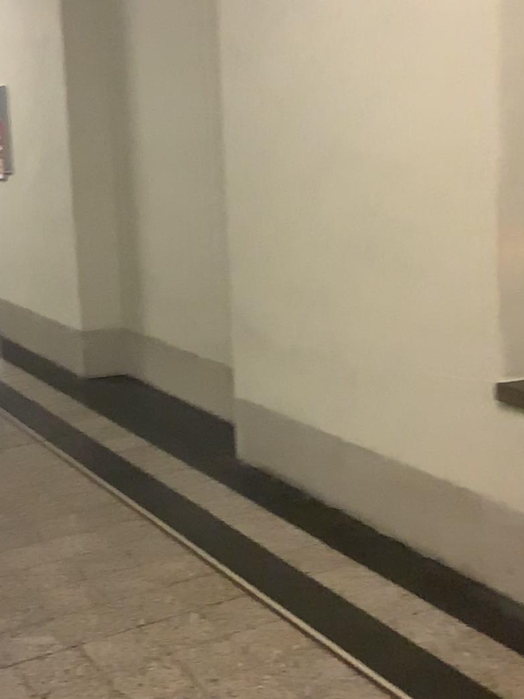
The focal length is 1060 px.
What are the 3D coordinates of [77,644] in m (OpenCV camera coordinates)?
(-0.55, 0.87, 3.24)

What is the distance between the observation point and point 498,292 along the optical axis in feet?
11.0

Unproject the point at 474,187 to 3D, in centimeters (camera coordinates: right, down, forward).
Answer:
(66, -51, 334)

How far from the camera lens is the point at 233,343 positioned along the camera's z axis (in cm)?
484

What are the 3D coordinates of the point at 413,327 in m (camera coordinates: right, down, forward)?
(0.52, -0.08, 3.74)

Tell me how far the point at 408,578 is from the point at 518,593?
0.36 meters

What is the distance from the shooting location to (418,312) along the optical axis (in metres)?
3.70

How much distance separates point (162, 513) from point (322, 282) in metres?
1.11

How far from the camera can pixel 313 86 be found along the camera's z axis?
4.00 meters

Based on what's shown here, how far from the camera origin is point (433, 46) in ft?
11.2

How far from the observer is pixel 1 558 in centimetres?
385

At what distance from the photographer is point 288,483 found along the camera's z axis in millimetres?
4535

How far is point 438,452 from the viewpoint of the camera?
371cm

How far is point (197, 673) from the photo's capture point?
10.1 ft
